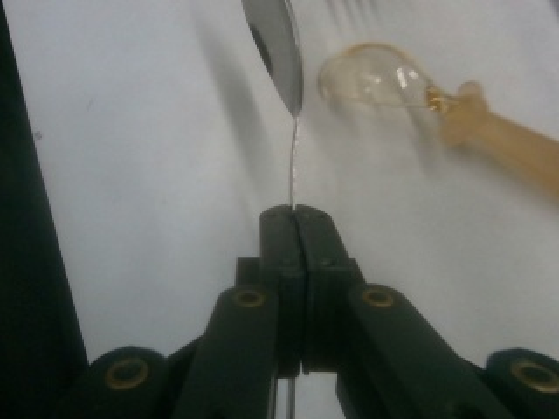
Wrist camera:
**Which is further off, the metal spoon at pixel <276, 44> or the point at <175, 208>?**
From the camera's viewpoint, the farther of the metal spoon at pixel <276, 44> and the point at <175, 208> is the point at <175, 208>.

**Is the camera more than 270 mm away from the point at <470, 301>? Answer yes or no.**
No

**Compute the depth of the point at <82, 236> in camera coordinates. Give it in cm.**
The camera sees the point at <82, 236> at a depth of 13.2 cm.

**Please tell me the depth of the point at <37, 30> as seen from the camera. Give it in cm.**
Relative to the camera, the point at <37, 30> sits at a depth of 14.6 cm.

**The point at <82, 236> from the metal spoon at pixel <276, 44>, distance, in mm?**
The distance from the point at <82, 236> to the metal spoon at pixel <276, 44> is 93 mm.

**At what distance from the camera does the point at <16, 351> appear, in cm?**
The point at <16, 351> lies at roughly 12.3 cm from the camera.

